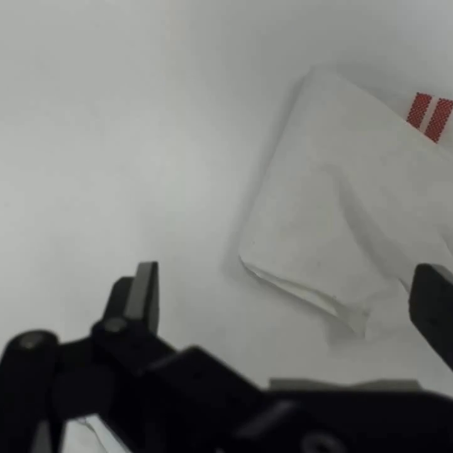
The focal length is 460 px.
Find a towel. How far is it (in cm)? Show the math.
Pixel: (381, 197)
Edges: (335, 315), (424, 94)
Size in pixels = √((424 − 335)² + (315 − 94)²) = 238 px
Real size ≈ 16.9 cm
Distance = focal length × real size ÷ size in pixels = 460 × 16.9 ÷ 238 = 32.7 cm
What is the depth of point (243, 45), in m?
0.34
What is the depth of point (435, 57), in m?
0.32
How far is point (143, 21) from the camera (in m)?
0.35
